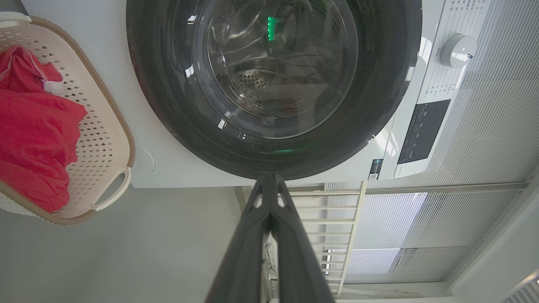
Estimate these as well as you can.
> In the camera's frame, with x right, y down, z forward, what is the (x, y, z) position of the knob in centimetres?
(32.0, -16.7, 33.3)
